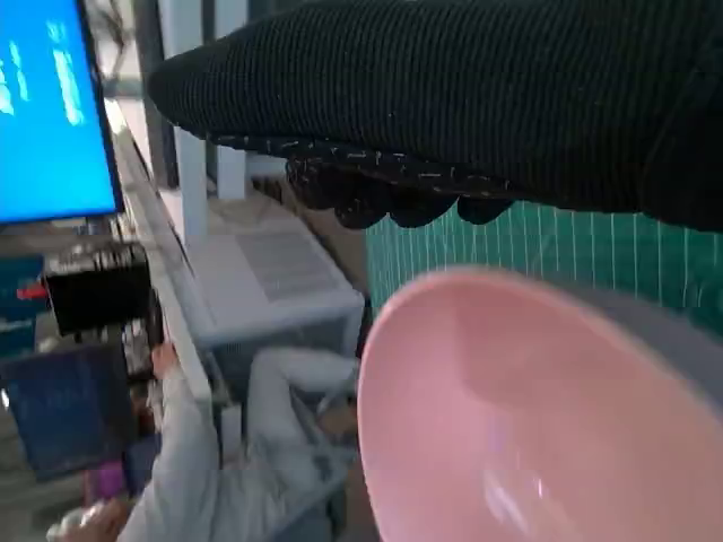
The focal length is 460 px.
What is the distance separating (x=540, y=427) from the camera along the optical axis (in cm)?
16.3

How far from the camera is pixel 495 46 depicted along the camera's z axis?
0.182 ft

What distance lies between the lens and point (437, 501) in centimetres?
18.2

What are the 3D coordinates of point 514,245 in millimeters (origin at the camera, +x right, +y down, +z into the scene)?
(105, -16, 309)

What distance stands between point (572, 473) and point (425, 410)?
5.4cm

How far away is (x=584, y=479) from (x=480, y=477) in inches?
1.65

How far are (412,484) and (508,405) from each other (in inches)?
2.05

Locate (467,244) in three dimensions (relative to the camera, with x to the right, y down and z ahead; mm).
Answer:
(82, -19, 347)

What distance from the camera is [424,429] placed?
7.07 inches

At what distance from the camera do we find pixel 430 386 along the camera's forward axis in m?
0.171

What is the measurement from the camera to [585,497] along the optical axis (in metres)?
0.152

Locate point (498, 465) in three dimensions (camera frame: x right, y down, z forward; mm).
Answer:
(54, 77, 178)

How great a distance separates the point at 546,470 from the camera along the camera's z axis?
16.5 centimetres

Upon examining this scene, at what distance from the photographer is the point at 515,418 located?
169mm

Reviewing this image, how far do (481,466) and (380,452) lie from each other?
41mm

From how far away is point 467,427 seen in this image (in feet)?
0.585
